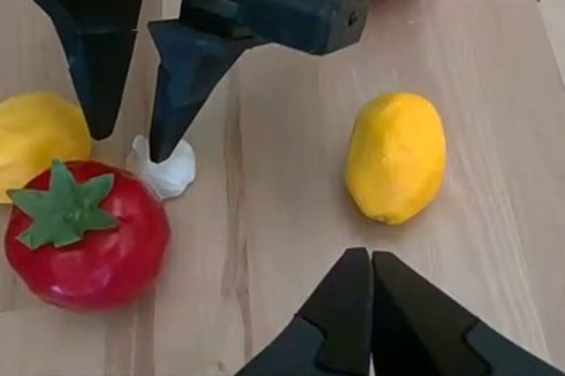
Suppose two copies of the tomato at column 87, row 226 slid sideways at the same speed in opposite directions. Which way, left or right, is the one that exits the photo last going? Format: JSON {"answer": "right"}
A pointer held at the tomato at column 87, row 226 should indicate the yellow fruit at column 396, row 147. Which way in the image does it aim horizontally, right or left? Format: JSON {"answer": "right"}
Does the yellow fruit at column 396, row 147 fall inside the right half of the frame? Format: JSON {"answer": "yes"}
